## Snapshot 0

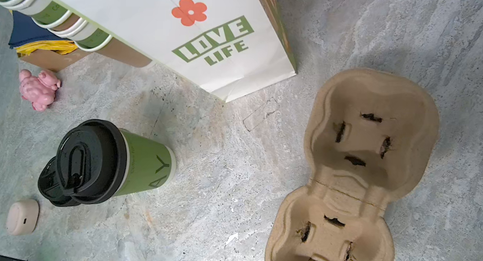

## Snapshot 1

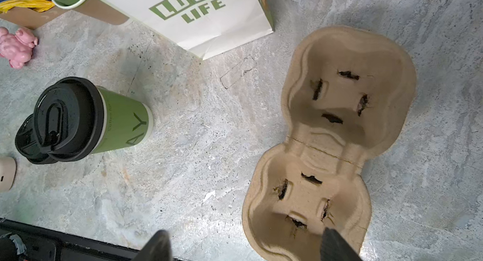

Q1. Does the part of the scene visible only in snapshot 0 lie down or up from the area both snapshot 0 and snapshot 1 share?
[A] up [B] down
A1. A

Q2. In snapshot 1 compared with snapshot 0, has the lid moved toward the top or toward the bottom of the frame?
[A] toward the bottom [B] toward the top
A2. B

